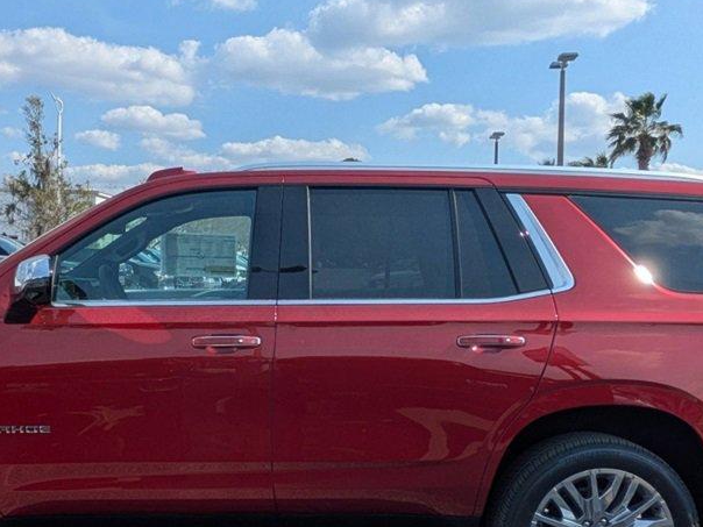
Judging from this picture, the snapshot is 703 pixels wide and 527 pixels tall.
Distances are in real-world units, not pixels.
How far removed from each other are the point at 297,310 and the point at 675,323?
63.0 inches

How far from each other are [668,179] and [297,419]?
2.03m

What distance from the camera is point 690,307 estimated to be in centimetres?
353

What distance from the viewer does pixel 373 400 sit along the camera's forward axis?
329cm

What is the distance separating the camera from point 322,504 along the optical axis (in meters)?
3.34

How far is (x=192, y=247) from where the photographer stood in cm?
349

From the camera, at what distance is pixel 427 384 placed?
3.31 meters

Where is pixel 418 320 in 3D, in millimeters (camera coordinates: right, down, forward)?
(277, 243, 3358)

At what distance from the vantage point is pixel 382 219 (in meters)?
3.56

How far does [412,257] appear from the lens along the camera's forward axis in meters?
3.52

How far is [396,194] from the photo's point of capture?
3.61 m

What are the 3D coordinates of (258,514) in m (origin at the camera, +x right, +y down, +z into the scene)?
(-0.40, 1.10, 3.34)

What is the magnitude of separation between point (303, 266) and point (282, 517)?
110 cm

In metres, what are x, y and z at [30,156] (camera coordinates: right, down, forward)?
(-11.88, -4.00, 28.30)

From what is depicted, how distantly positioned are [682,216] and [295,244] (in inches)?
68.7

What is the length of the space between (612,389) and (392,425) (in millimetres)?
942

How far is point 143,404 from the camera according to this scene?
10.4ft

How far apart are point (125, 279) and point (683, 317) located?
7.90 feet
